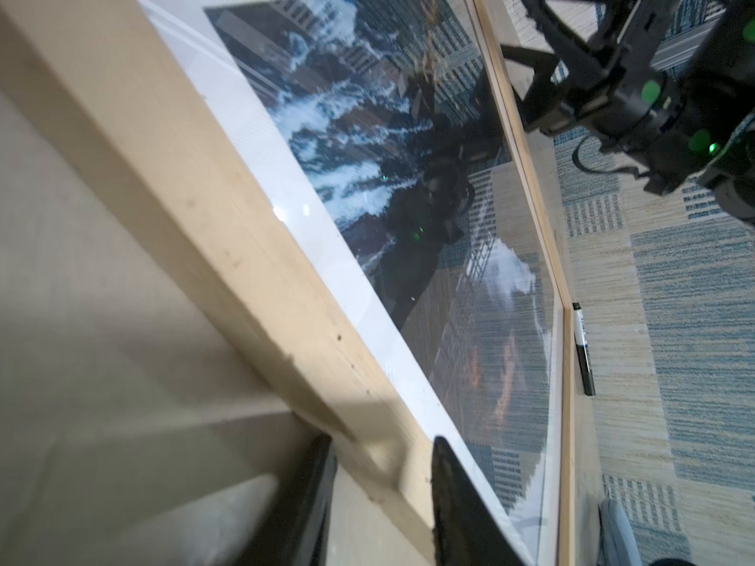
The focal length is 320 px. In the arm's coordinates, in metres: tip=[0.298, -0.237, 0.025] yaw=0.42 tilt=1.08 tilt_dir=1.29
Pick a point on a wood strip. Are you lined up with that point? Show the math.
Wood strip: pixel (81, 62)
Spot straight below the gripper: (378, 456)
Offset right in the image: about -0.079 m
Offset up in the image: about 0.067 m
Image right, in the arm's axes = (cos(yaw), sin(yaw)) = (cos(0.42), sin(0.42)) = (0.913, 0.408)
Image up, in the arm's axes = (-sin(yaw), cos(yaw)) = (-0.408, 0.913)
Move = offset right * image right + offset up * image up = -0.079 * (0.913, 0.408) + 0.067 * (-0.408, 0.913) = (-0.099, 0.029) m
Target = tip + move = (0.298, -0.237) + (-0.099, 0.029) = (0.199, -0.208) m
Distance to move = sqrt((-0.099)^2 + 0.029^2) = 0.103 m
Lined up (within 0.02 m)? 0.103 >= 0.02, so no
